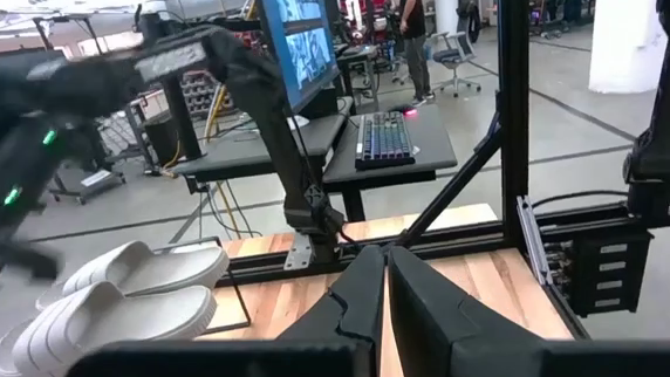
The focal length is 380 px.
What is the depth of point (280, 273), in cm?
75.8
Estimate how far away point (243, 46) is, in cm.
51.3
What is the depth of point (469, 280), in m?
0.66
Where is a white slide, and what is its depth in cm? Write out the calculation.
Pixel: (144, 273)
Opposite edges: (69, 278), (227, 257)
Size in the image = √((227 − 69)² + (278 − 257)²) = 159 px
Actual size ≈ 21.3 cm
Distance = focal length × actual size / size in the image = 380 × 21.3 / 159 = 50.9 cm
